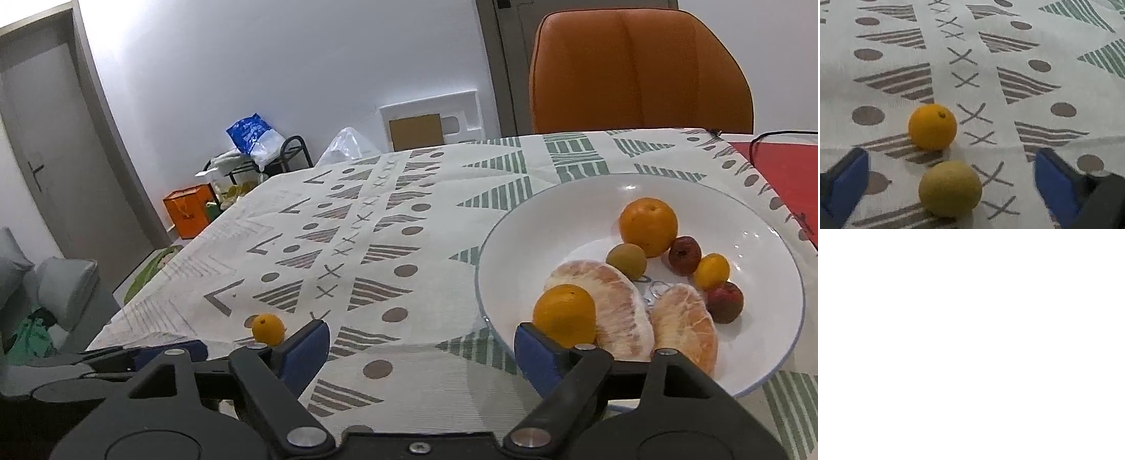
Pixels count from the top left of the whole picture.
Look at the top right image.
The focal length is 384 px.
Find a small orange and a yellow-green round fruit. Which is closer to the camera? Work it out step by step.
Small orange: pixel (933, 126), depth ≈ 19.4 cm
Yellow-green round fruit: pixel (951, 187), depth ≈ 16.0 cm
Depths: 16.0 < 19.4
Closer to the camera: yellow-green round fruit
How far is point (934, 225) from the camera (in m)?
0.17
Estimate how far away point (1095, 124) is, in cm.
24.2
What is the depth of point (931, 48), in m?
0.27
